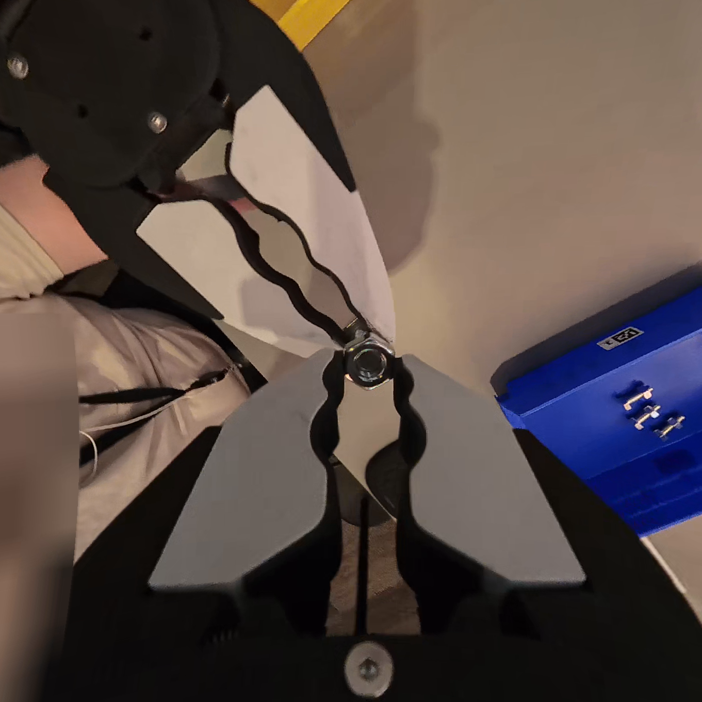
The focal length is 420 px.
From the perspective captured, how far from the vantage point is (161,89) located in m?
0.14

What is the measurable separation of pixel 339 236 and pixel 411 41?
36.9 cm

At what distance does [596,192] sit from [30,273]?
56.5 centimetres

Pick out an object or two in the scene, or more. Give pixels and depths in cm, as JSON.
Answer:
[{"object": "nut", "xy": [366, 363], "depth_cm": 13.7}]

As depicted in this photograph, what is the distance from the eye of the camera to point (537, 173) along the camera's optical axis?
1.421ft

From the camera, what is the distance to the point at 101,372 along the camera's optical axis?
47.2 centimetres

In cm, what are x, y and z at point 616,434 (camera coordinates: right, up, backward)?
(34.6, -11.1, -51.2)

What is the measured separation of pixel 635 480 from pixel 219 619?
1.934ft

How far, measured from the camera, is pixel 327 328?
15.6 centimetres

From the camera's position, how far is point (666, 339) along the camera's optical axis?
15.08 inches

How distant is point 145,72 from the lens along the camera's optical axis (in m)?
0.14

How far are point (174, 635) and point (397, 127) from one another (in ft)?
1.53

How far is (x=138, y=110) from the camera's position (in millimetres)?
138

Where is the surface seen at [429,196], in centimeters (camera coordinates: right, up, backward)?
(8.6, 16.1, -45.2)

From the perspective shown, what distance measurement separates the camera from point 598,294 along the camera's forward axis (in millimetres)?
464
